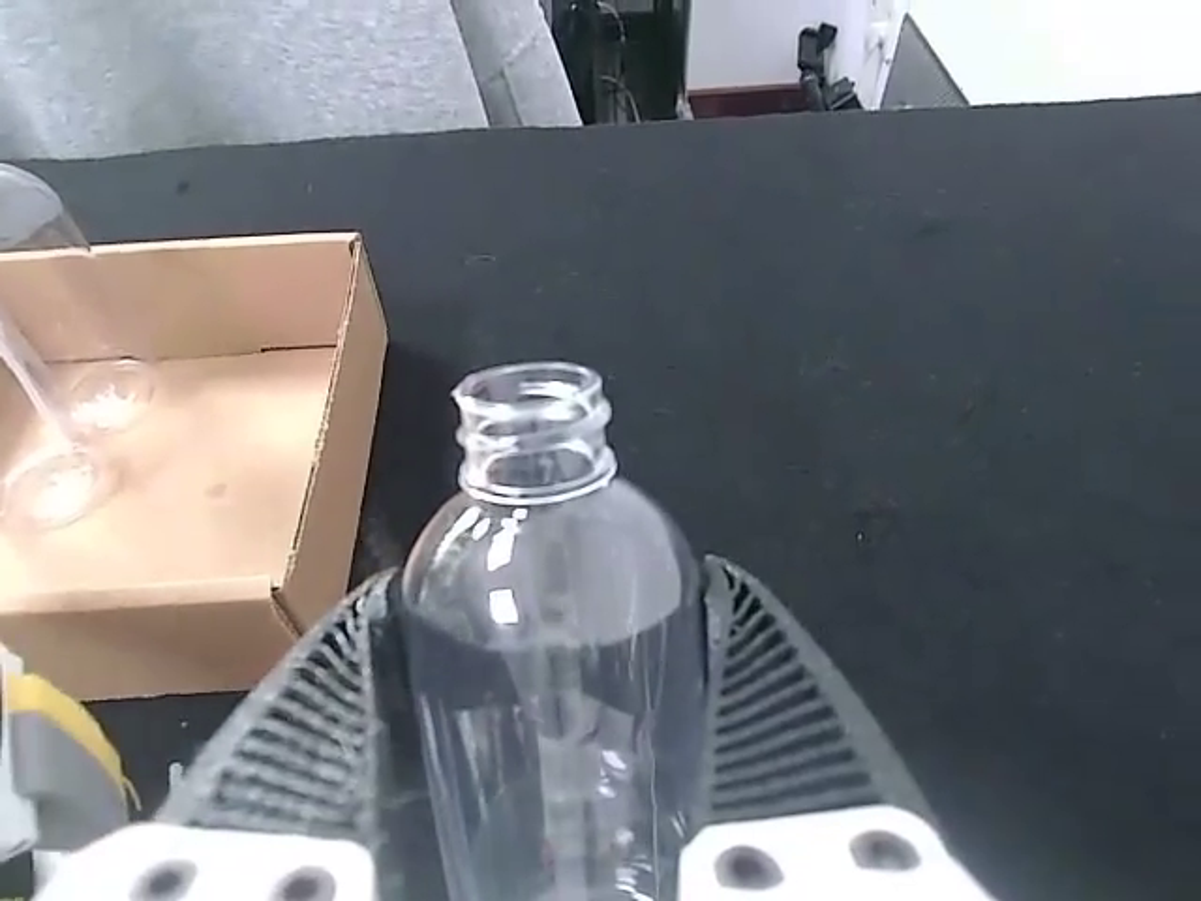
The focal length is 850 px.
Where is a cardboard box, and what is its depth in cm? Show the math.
Location: (214, 554)
Edges: (150, 693), (226, 241)
Span in the image = √((226 − 150)² + (693 − 241)²) = 458 px
Physical span ≈ 14.9 cm
Depth = focal length × physical span ÷ span in the image = 850 × 14.9 ÷ 458 = 27.7 cm
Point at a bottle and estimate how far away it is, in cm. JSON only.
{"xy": [552, 618], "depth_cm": 13.0}
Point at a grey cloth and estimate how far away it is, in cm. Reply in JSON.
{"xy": [102, 76], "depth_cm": 47.8}
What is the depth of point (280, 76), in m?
0.454
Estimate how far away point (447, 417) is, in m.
0.302
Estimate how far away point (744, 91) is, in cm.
116.7
